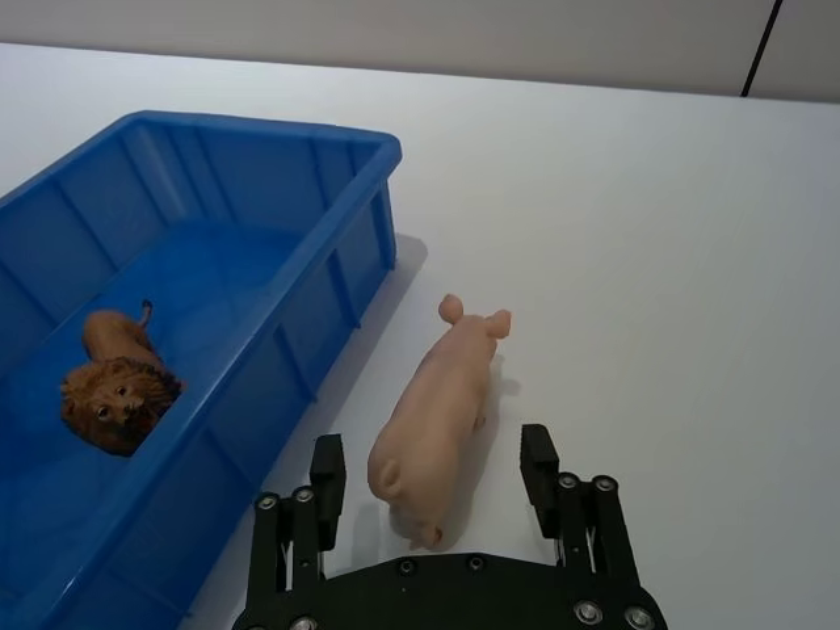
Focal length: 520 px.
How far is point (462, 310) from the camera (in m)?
0.22
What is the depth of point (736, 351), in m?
0.24
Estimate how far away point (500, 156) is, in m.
0.37
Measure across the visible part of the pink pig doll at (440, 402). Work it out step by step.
Physical size ≈ 8.9 cm
Endpoints: (395, 525), (473, 314)
Size in pixels = √((473 − 395)² + (525 − 314)²) = 225 px
